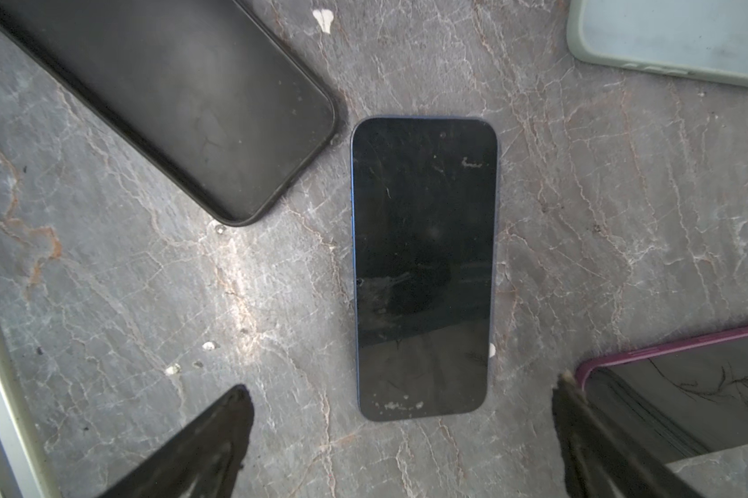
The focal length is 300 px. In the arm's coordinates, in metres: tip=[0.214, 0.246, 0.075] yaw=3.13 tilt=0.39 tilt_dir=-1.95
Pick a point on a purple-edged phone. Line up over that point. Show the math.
Purple-edged phone: pixel (702, 394)
Spot straight below the gripper: (379, 323)
Error right in the image ≈ 0.199 m
Error up in the image ≈ -0.057 m
Image right, in the arm's axes = (cos(yaw), sin(yaw)) = (cos(3.13), sin(3.13)) = (-1.000, 0.012)
Image up, in the arm's axes = (-sin(yaw), cos(yaw)) = (-0.012, -1.000)
Move = error right * image right + error up * image up = 0.199 * (-1.000, 0.012) + (-0.057) * (-0.012, -1.000) = (-0.198, 0.059) m
Target = tip + move = (0.214, 0.246) + (-0.198, 0.059) = (0.016, 0.305) m
Length of the move = sqrt((-0.198)^2 + 0.059^2) = 0.207 m
Lined up before moving (within 0.02 m)? 0.207 >= 0.02, so no
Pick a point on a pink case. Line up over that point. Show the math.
Pink case: pixel (729, 335)
Spot straight below the gripper: (379, 323)
Error right in the image ≈ 0.214 m
Error up in the image ≈ -0.022 m
Image right, in the arm's axes = (cos(yaw), sin(yaw)) = (cos(3.13), sin(3.13)) = (-1.000, 0.012)
Image up, in the arm's axes = (-sin(yaw), cos(yaw)) = (-0.012, -1.000)
Move = error right * image right + error up * image up = 0.214 * (-1.000, 0.012) + (-0.022) * (-0.012, -1.000) = (-0.214, 0.025) m
Target = tip + move = (0.214, 0.246) + (-0.214, 0.025) = (0.000, 0.271) m
Length of the move = sqrt((-0.214)^2 + 0.025^2) = 0.215 m
Lined up before moving (within 0.02 m)? 0.215 >= 0.02, so no
